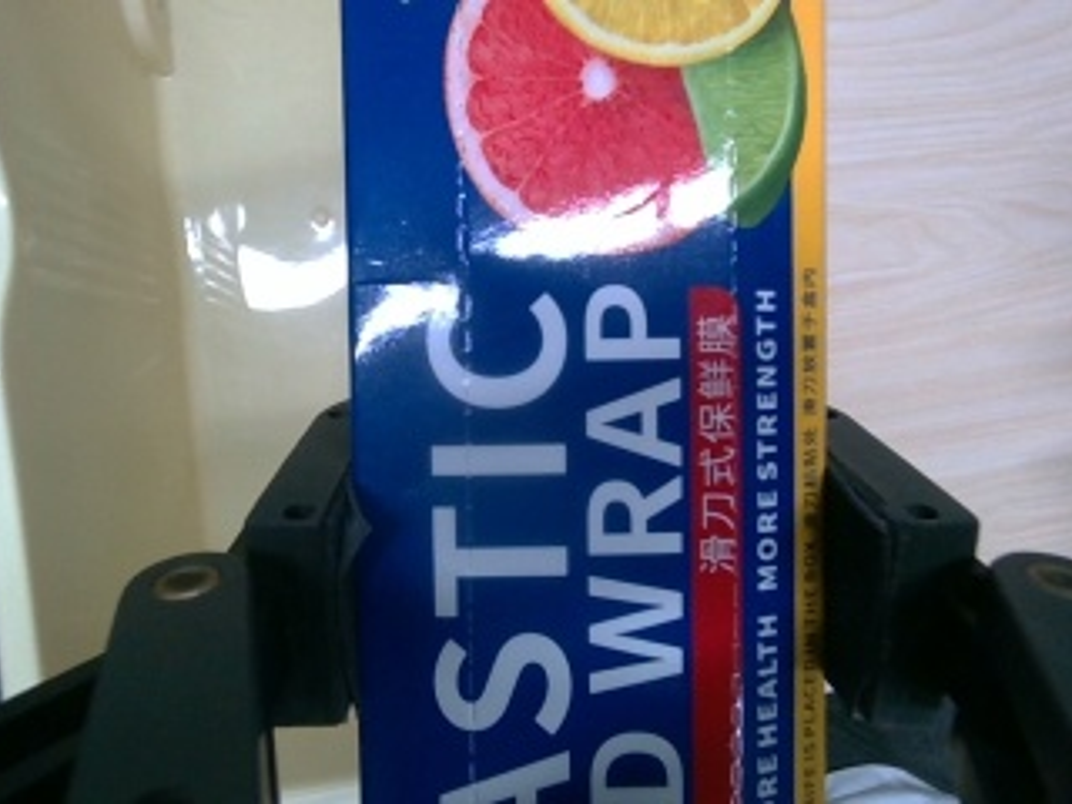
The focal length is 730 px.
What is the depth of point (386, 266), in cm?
8.1
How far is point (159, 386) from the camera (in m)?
0.306
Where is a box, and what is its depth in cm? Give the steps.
Position in the image: (584, 159)
Edges: (356, 402), (822, 402)
Span in the image = 822 - 356 = 466 px
Actual span ~ 5.3 cm
Distance = focal length * actual span / span in the image = 730 * 5.3 / 466 = 8.3 cm
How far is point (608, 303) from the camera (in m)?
0.082
